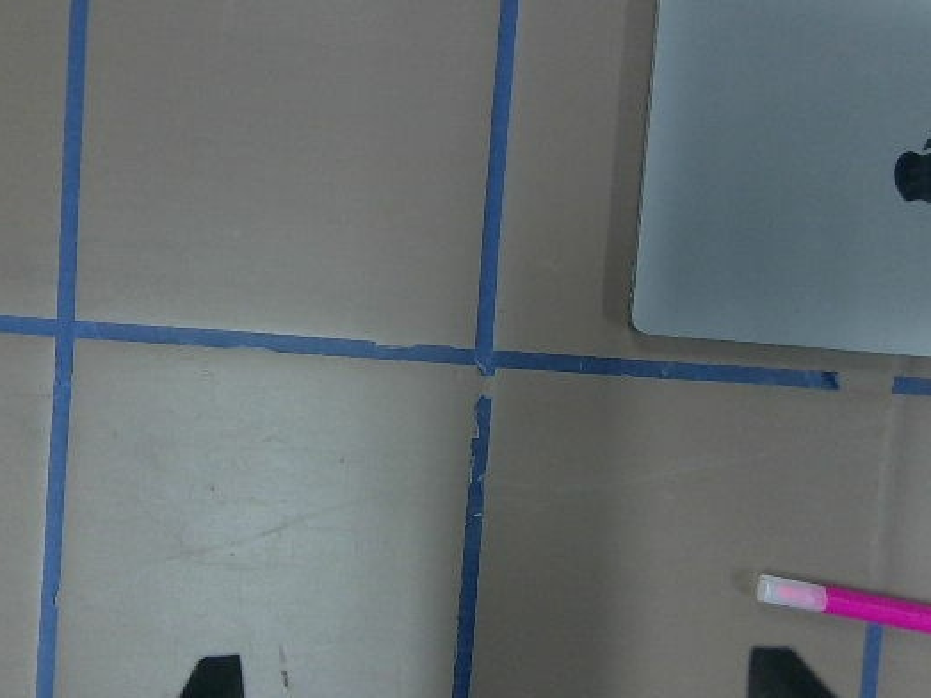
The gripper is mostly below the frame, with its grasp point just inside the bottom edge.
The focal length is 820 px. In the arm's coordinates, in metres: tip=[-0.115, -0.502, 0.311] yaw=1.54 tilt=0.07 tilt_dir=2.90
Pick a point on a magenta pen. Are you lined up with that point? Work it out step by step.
Magenta pen: pixel (775, 592)
Spot straight below the gripper: (441, 450)
Offset right in the picture: about 0.192 m
Offset up in the picture: about -0.083 m
Picture right, in the arm's axes = (cos(yaw), sin(yaw)) = (cos(1.54), sin(1.54)) = (0.031, 1.000)
Picture up, in the arm's axes = (-sin(yaw), cos(yaw)) = (-1.000, 0.031)
Move = offset right * picture right + offset up * picture up = 0.192 * (0.031, 1.000) + (-0.083) * (-1.000, 0.031) = (0.089, 0.189) m
New position = tip + move = (-0.115, -0.502) + (0.089, 0.189) = (-0.026, -0.313) m
Distance to move = sqrt(0.089^2 + 0.189^2) = 0.209 m
Lined up (within 0.02 m)? 0.209 >= 0.02, so no
